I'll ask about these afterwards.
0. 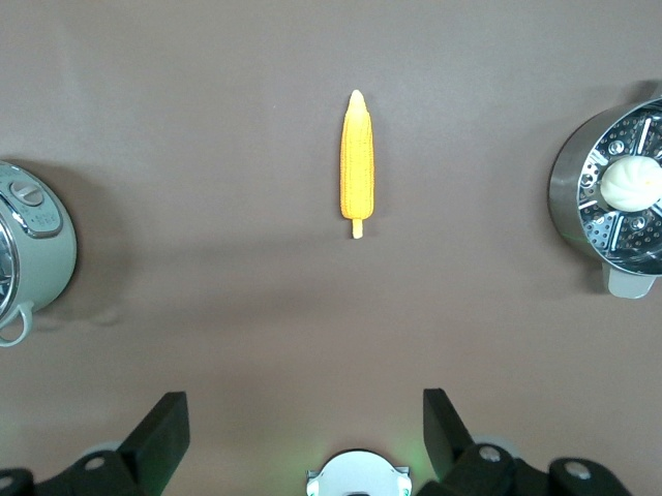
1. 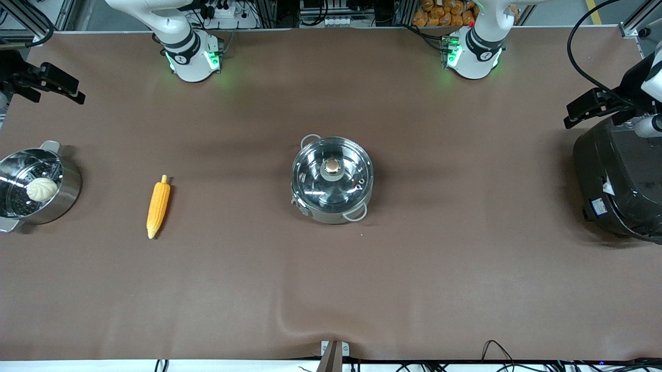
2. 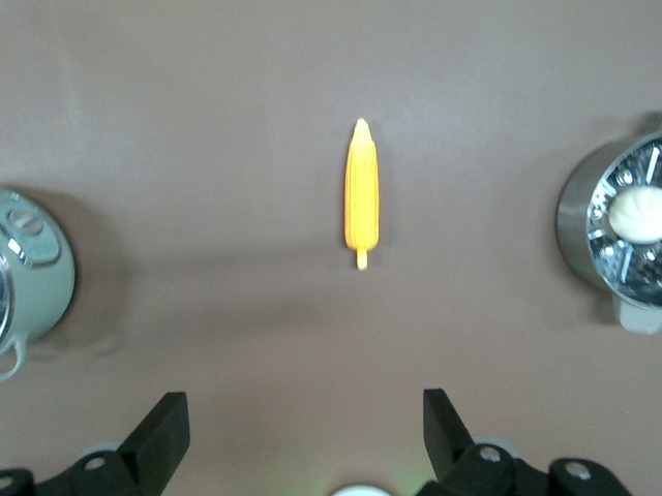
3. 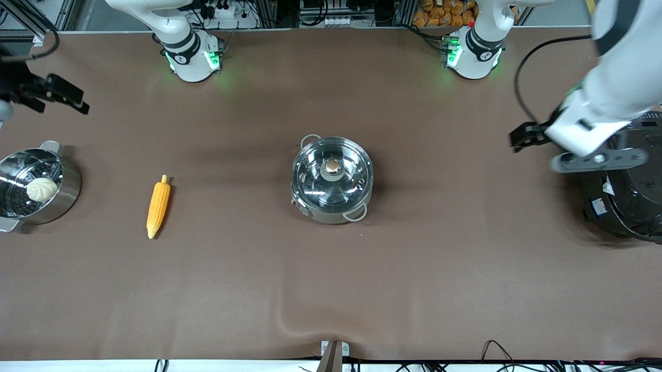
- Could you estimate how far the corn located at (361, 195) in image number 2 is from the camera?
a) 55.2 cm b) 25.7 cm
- a
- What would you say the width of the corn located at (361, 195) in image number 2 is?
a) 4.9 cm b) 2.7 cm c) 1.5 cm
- a
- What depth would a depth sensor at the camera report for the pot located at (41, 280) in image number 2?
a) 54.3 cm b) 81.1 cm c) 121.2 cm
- a
